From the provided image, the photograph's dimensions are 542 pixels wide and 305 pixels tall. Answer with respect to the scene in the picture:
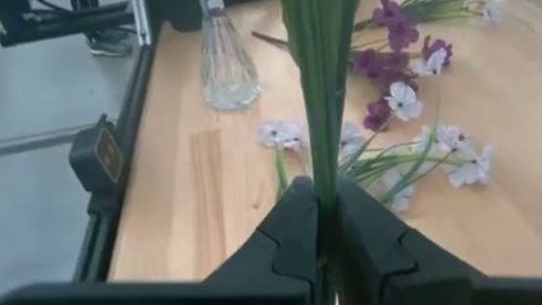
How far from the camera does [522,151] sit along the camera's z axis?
36.8cm

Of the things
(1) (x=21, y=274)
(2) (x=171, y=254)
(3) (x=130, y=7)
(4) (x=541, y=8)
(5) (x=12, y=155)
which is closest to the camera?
(2) (x=171, y=254)

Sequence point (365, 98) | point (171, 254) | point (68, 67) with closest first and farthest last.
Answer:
point (171, 254)
point (365, 98)
point (68, 67)

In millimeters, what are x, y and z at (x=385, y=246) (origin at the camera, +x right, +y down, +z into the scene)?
(19, 15, 68)

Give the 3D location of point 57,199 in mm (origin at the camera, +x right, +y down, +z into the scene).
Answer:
(-824, 178, 1617)

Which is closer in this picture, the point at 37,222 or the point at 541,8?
the point at 541,8

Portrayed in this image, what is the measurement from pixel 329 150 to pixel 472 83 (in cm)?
43.0

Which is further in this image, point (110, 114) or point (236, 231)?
point (110, 114)

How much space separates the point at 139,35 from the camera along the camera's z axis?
662mm

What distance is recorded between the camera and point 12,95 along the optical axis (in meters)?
2.304

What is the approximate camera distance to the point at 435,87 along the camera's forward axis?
46.1cm

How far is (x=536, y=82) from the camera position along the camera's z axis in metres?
0.442

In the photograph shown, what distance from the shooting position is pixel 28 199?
1.633 m

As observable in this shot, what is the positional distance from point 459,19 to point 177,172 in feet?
1.479

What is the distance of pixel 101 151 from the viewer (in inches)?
15.08

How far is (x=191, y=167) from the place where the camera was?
424 mm

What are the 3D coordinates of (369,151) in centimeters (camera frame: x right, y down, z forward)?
(9.6, -0.1, 39.7)

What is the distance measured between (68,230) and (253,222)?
1340 millimetres

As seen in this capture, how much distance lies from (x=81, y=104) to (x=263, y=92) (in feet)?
6.227

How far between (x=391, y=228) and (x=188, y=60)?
1.866 feet

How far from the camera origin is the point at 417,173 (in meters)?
0.367

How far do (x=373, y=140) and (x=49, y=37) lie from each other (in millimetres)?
636

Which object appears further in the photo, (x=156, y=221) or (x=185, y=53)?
(x=185, y=53)
